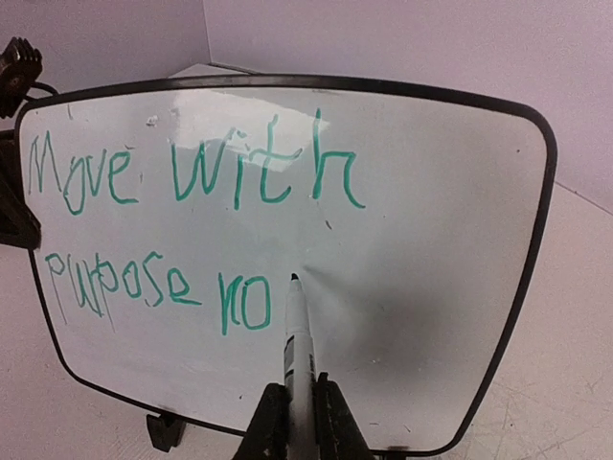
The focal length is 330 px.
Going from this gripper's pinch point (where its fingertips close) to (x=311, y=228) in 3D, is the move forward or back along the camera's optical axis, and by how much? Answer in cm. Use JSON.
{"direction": "forward", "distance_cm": 4.4}

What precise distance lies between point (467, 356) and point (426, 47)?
1.551 feet

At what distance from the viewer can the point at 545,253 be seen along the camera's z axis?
0.310 meters

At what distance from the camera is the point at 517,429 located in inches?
7.59

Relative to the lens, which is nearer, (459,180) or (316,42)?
(459,180)

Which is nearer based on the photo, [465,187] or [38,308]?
[465,187]

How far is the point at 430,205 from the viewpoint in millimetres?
127

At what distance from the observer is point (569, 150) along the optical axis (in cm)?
38.3

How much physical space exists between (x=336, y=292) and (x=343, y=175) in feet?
0.170

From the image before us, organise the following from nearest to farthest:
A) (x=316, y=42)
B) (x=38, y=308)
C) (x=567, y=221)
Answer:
(x=38, y=308)
(x=567, y=221)
(x=316, y=42)

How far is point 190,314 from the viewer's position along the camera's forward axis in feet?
0.531

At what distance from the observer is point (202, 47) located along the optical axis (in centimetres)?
71.6

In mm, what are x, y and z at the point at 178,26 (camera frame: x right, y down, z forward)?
(-277, -470, 625)

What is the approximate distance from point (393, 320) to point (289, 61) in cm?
61.3

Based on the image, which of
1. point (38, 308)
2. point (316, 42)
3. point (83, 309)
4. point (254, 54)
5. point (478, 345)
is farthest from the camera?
point (254, 54)

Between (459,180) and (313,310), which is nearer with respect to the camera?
(459,180)

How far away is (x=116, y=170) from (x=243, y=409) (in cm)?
15.3

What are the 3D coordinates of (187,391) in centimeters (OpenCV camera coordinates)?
(-7.0, 10.0, 18.1)

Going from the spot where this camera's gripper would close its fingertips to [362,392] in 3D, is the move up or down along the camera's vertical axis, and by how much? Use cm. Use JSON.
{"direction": "down", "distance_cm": 3.5}

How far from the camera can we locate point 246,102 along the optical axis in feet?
0.415

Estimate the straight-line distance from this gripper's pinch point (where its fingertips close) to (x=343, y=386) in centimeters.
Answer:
7.6

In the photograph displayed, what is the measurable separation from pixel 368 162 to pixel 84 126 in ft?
0.465

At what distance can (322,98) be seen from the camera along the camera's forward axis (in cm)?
12.2

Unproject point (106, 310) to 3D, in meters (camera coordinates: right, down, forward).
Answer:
(-0.116, 0.048, 0.173)

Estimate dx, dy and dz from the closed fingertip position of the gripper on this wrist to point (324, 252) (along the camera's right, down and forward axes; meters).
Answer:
(0.008, -0.042, 0.046)

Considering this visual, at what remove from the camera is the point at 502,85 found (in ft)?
1.313
